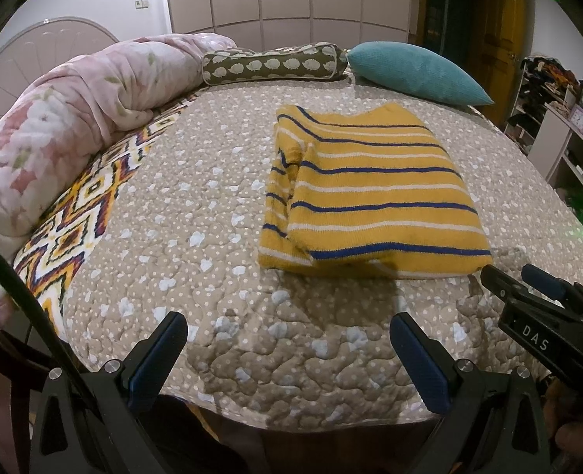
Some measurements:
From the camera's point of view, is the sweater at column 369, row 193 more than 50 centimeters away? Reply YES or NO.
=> NO
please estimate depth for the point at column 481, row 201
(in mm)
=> About 248 millimeters
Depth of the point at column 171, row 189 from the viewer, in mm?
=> About 275 millimeters
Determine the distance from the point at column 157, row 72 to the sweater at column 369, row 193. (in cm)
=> About 58.7 centimeters
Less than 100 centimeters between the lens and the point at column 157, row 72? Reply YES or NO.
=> YES
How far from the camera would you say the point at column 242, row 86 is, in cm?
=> About 55.9 centimeters
